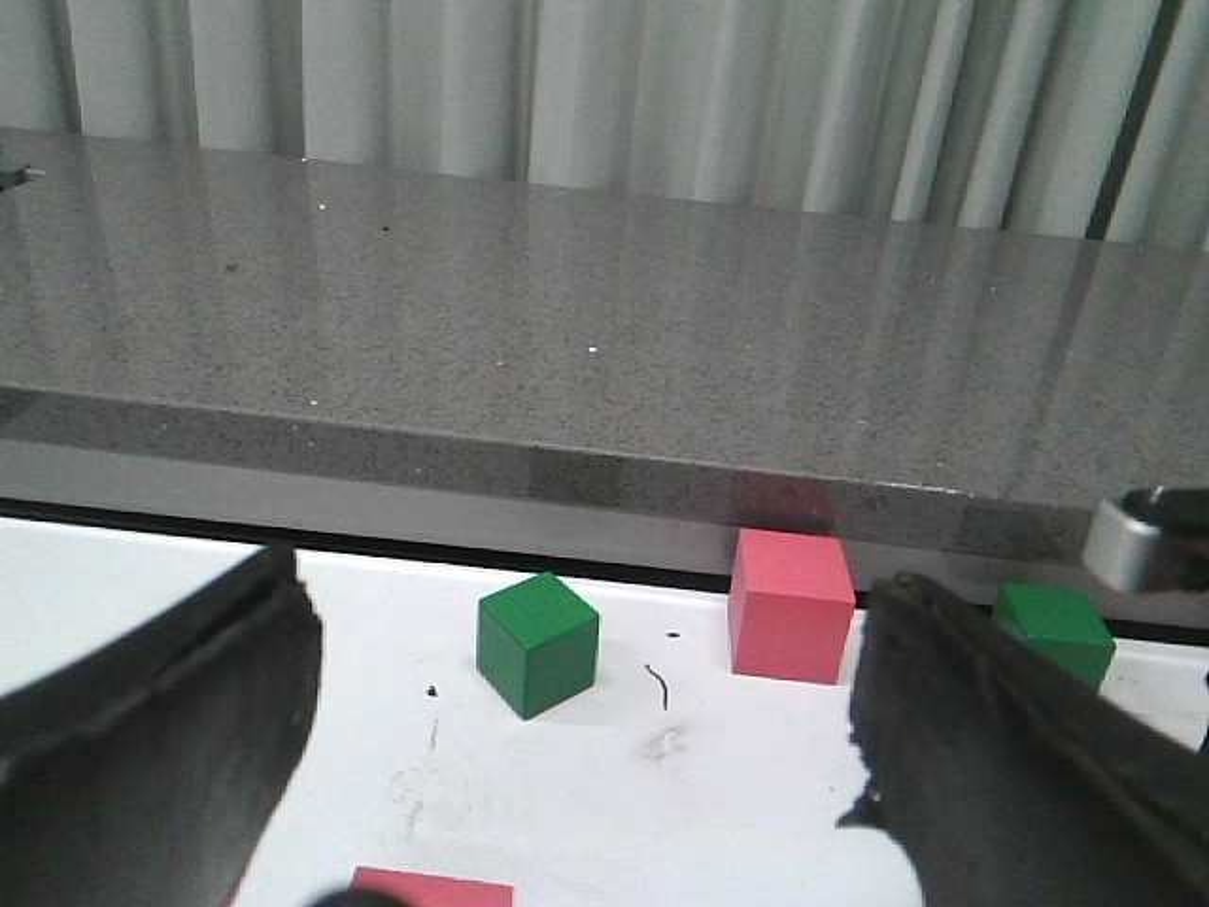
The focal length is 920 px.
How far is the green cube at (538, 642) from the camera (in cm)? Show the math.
Physical span ≈ 6.6 cm
Edge pixels: (510, 588), (567, 697)
Span in pixels = √((567 − 510)² + (697 − 588)²) = 123 px
Depth = focal length × physical span / span in pixels = 920 × 6.6 / 123 = 49.4 cm
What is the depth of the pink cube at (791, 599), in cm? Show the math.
Physical span ≈ 8.1 cm
Edge pixels: (783, 676), (799, 535)
Span in pixels = √((799 − 783)² + (676 − 535)²) = 142 px
Depth = focal length × physical span / span in pixels = 920 × 8.1 / 142 = 52.5 cm
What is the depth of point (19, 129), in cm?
114.2
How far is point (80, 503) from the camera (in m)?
0.612
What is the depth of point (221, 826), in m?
0.087
